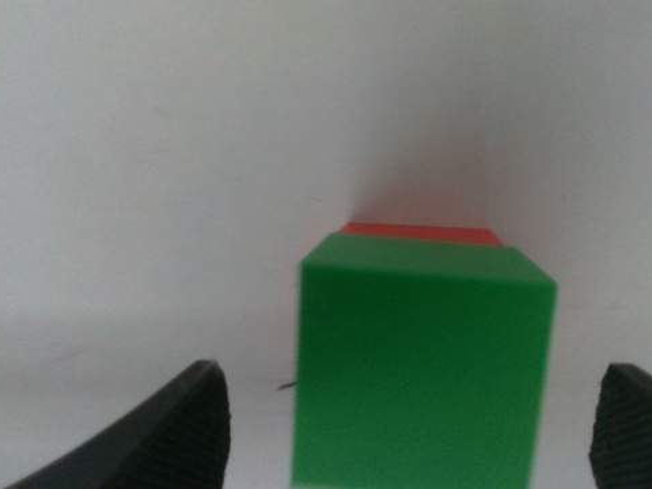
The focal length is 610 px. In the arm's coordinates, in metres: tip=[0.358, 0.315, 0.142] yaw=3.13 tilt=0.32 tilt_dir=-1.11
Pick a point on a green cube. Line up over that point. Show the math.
Green cube: at (425, 311)
Going straight down, the gripper lands at: (419, 376)
Offset right in the image ≈ 0.002 m
Offset up in the image ≈ 0.014 m
Image right, in the arm's axes = (cos(yaw), sin(yaw)) = (cos(3.13), sin(3.13)) = (-1.000, 0.012)
Image up, in the arm's axes = (-sin(yaw), cos(yaw)) = (-0.012, -1.000)
Move = offset right × image right + offset up × image up = 0.002 × (-1.000, 0.012) + 0.014 × (-0.012, -1.000) = (-0.002, -0.014) m
Goal = tip + move = (0.358, 0.315) + (-0.002, -0.014) = (0.356, 0.301) m
Distance to move = √((-0.002)² + (-0.014)²) = 0.014 m
Lined up before the move (within 0.02 m)? 0.014 < 0.02, so yes
